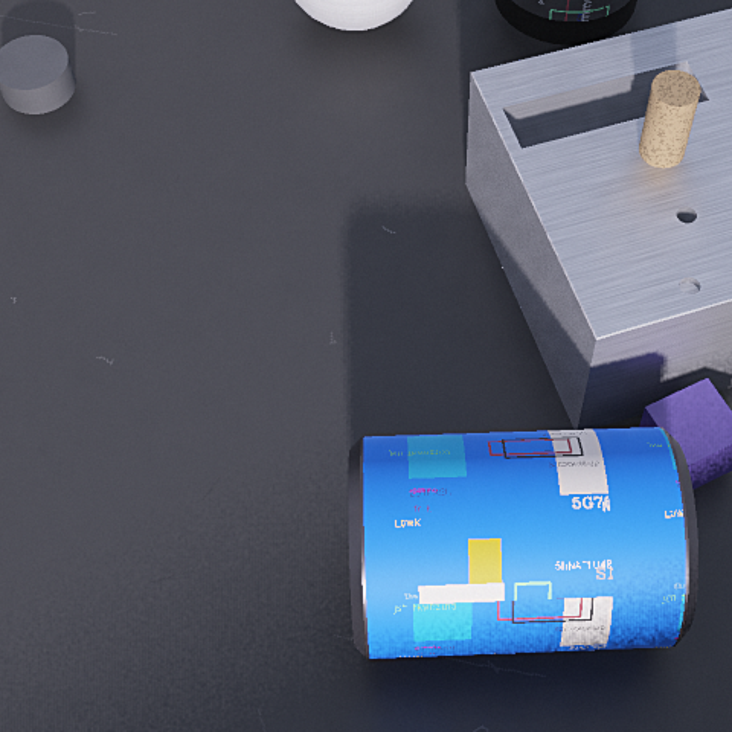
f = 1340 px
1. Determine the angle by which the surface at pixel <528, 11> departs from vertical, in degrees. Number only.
1
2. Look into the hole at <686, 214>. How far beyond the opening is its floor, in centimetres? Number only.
0.8
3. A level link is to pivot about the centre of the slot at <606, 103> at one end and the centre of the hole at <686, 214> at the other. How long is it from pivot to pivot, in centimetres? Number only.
5.9
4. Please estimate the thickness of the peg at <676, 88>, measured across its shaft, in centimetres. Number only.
1.7
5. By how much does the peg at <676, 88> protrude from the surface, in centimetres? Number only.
3.4
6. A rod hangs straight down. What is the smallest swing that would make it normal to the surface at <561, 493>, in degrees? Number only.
1
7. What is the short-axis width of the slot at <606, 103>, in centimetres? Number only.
2.1
